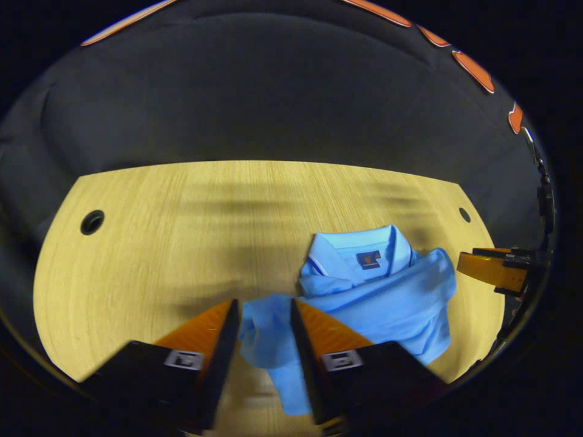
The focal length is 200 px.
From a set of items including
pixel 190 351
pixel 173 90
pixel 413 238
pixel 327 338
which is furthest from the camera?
pixel 413 238

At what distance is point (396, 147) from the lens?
1.132 ft

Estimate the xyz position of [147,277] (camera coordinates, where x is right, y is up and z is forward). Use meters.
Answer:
(-0.169, -0.081, 0.175)

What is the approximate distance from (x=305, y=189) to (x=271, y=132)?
120mm

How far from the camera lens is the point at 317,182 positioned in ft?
1.08

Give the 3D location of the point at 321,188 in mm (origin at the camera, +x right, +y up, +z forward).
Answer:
(52, 57, 322)

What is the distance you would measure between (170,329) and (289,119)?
353 mm

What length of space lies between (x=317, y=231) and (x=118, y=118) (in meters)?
0.37

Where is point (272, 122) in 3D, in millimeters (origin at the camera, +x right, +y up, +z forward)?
(-24, 167, 263)

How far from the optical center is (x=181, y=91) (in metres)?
0.17

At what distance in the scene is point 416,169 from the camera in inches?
16.22

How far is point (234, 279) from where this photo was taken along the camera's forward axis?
20.0cm

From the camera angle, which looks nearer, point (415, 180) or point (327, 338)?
point (327, 338)

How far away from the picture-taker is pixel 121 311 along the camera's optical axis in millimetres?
136

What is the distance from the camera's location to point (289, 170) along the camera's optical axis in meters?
0.34

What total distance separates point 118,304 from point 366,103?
1.592 feet

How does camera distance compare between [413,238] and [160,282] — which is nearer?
[160,282]

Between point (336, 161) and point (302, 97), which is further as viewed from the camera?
point (336, 161)

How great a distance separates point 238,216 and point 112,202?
23.2cm

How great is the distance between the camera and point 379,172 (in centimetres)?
39.4

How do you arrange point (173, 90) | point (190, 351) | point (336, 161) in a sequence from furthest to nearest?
point (336, 161) > point (173, 90) > point (190, 351)

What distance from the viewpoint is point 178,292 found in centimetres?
17.5

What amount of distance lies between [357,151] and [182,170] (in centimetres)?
32.9
